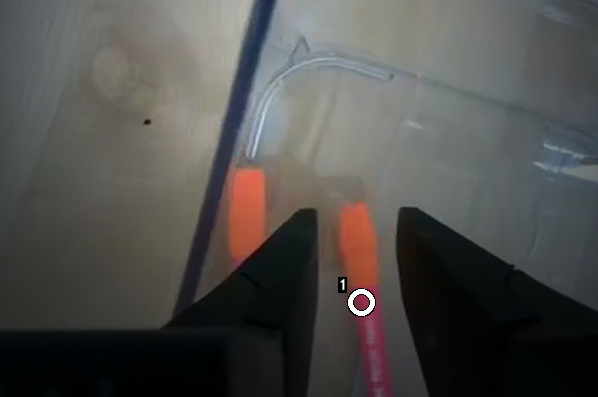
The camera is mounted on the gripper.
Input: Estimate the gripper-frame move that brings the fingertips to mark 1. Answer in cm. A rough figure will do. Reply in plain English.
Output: 1 cm to the right, 4 cm down and 3 cm forward in the hand's frame.
